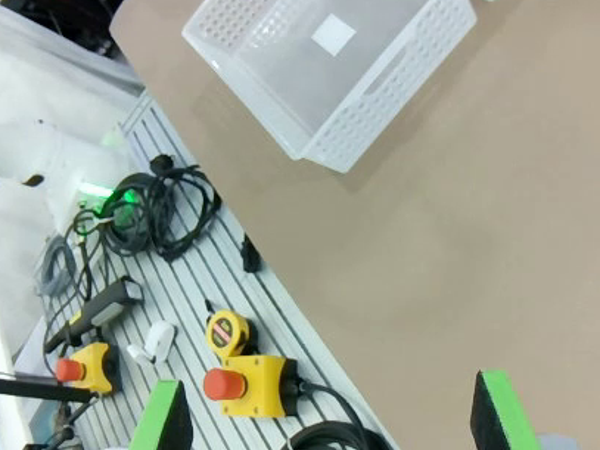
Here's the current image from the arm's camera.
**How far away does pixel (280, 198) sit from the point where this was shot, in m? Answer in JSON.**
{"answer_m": 0.55}

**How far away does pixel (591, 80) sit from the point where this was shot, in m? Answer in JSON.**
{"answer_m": 0.37}

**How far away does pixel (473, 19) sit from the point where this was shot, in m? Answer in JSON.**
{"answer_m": 0.45}

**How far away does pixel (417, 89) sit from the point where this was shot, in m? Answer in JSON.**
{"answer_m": 0.47}

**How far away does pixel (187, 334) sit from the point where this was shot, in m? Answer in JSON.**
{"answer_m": 0.78}

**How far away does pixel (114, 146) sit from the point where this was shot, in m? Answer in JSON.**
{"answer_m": 1.02}

